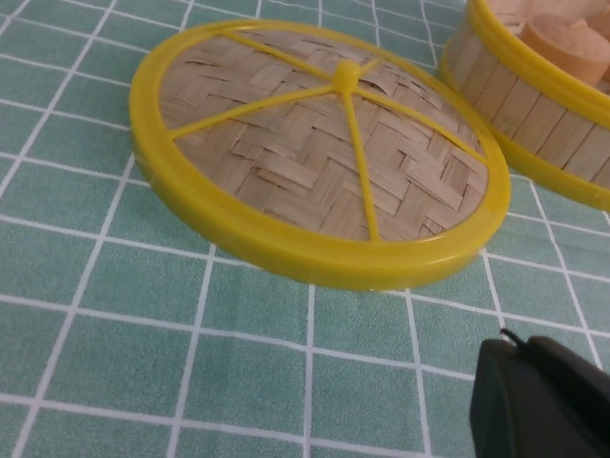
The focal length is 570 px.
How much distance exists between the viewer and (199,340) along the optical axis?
226 mm

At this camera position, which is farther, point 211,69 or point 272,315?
point 211,69

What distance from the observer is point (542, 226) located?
0.34 meters

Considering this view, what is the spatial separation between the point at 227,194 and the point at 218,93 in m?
0.07

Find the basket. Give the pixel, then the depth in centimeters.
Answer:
(553,128), 35.2 centimeters

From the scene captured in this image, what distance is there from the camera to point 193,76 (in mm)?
312

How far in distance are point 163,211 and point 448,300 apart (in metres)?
0.14

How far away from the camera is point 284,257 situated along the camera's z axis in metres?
0.25

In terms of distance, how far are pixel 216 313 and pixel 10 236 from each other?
91mm

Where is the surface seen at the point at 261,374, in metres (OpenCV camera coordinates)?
(-0.017, 0.057, 0.223)

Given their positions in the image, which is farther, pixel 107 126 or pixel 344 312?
pixel 107 126

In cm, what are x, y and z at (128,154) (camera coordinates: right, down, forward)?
(-8.9, -3.8, 29.0)

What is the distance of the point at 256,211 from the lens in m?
0.26

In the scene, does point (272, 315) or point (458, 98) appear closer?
point (272, 315)

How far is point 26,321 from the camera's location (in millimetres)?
212

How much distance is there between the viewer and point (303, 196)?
269 mm

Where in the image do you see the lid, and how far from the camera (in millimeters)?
[318,159], 283 millimeters

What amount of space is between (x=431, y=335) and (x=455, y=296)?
31 millimetres

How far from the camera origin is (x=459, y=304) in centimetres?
27.9
